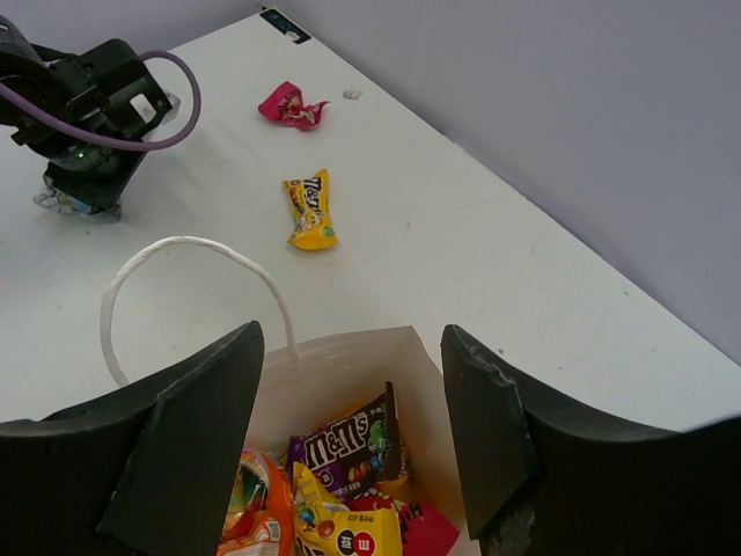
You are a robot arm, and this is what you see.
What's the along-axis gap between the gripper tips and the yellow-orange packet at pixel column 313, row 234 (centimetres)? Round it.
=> 32 cm
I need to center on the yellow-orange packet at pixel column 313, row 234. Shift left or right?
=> left
